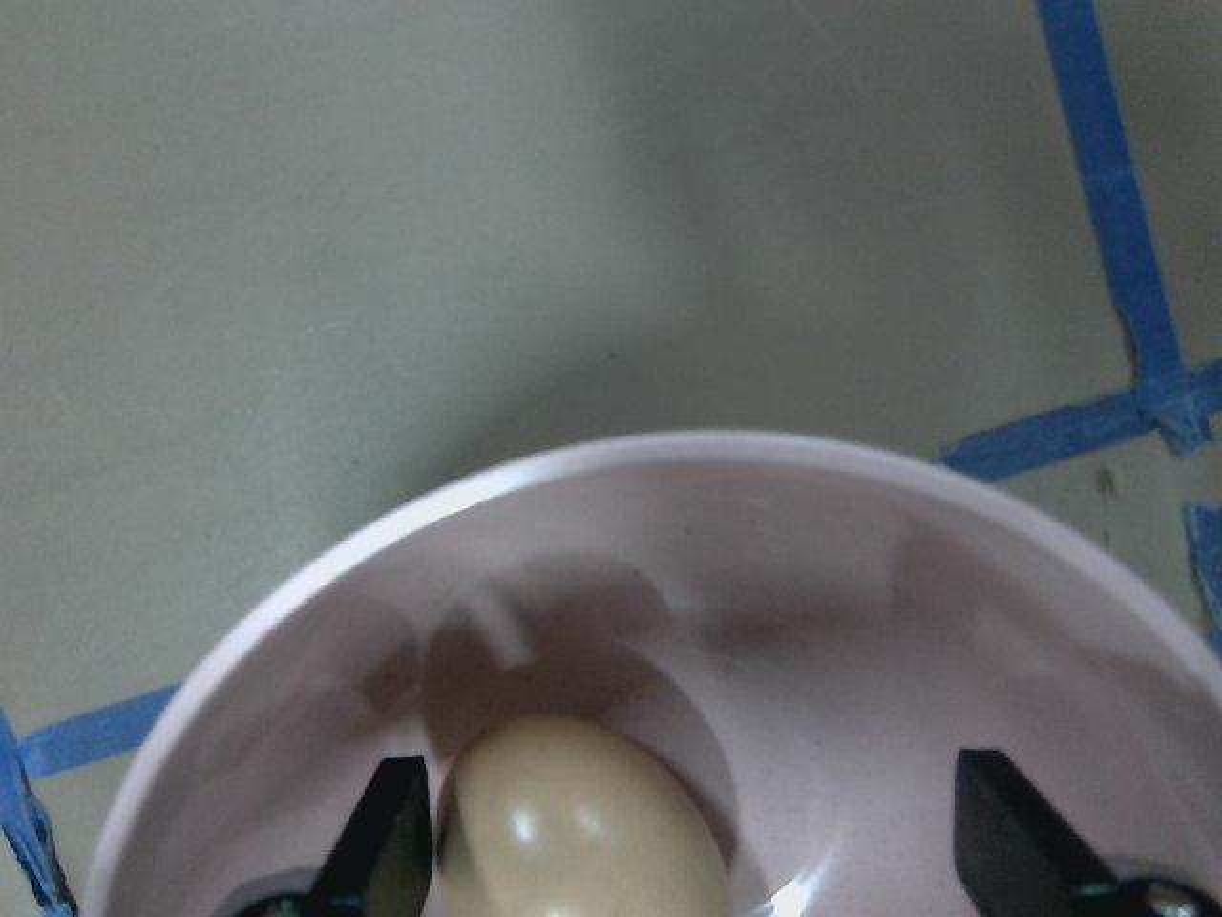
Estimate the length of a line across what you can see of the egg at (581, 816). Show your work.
True size ≈ 4.4 cm
Edge pixels: (440, 816), (701, 816)
Size in the image = 701 − 440 = 261 px
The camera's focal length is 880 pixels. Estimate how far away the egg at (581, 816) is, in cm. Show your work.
Depth = focal length × true size / size in the image = 880 × 4.4 / 261 = 14.8 cm
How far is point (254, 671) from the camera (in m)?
0.159
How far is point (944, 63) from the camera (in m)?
0.158
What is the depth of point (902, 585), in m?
0.163
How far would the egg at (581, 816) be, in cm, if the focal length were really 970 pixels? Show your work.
Depth = focal length × true size / size in the image = 970 × 4.4 / 261 = 16.4 cm
